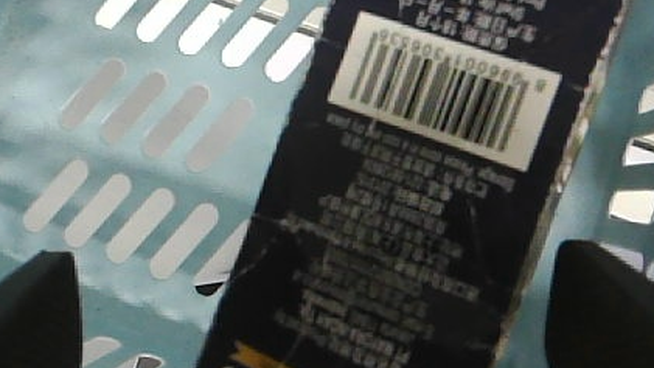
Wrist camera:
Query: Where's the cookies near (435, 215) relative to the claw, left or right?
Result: Right
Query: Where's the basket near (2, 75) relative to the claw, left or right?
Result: Left
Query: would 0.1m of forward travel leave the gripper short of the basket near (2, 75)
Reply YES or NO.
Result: YES
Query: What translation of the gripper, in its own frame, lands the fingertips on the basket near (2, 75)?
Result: Left by 0.123m; down by 0.025m; forward by 0.196m
